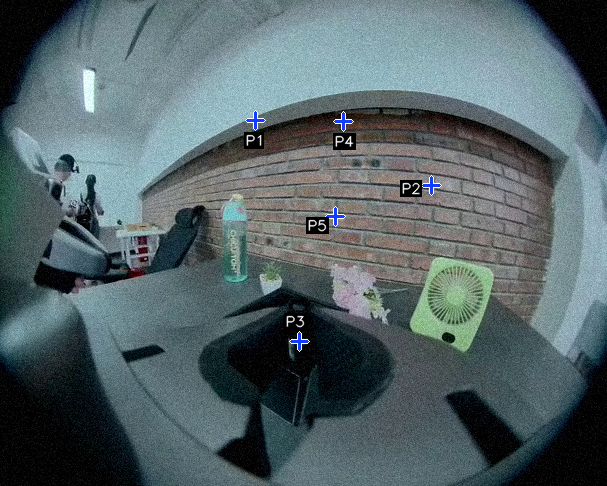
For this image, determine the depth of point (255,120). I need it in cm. 55.2
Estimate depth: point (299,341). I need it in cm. 10.4
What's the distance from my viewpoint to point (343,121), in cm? 50.1
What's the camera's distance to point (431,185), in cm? 40.0
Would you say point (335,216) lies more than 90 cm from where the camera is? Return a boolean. False
